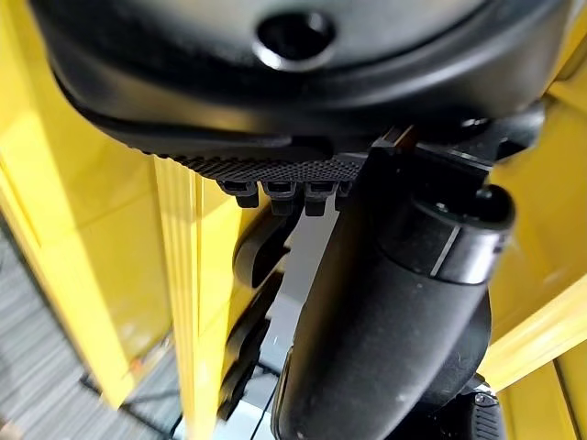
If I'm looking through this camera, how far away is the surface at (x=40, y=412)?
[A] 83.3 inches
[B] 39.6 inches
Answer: B
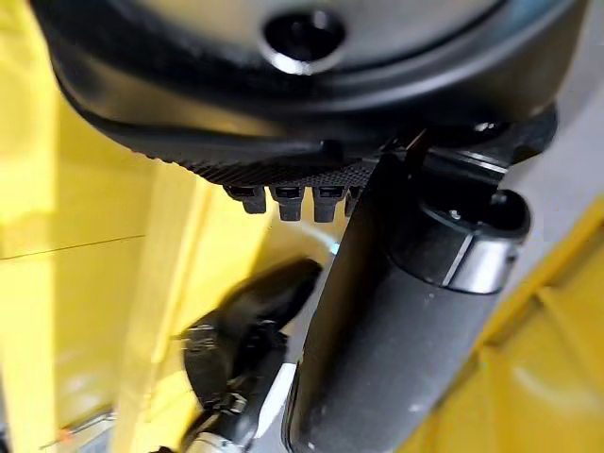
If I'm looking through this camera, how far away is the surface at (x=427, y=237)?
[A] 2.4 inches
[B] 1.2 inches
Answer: A
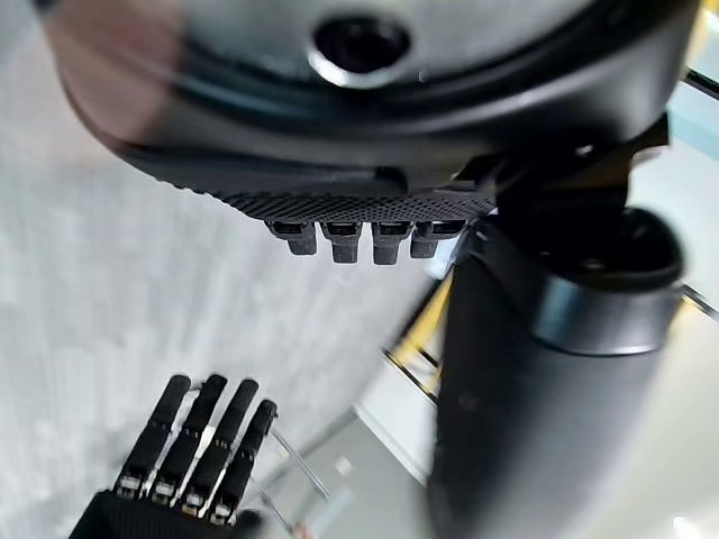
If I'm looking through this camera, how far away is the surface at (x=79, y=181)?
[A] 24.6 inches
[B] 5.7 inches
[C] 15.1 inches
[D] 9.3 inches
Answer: A
